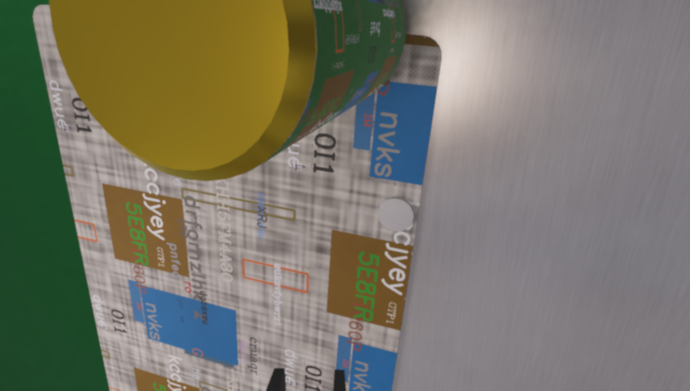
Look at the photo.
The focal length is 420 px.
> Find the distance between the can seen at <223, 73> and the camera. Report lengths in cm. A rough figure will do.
Around 9cm.
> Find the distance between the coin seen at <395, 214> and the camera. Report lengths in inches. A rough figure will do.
The depth is 9in.
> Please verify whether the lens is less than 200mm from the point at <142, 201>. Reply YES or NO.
NO.
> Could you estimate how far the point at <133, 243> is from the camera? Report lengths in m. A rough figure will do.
Its depth is about 0.29m.
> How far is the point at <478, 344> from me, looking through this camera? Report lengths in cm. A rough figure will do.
It's 24cm away.
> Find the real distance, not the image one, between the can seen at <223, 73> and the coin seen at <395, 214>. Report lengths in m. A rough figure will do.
Best guess: 0.15m.
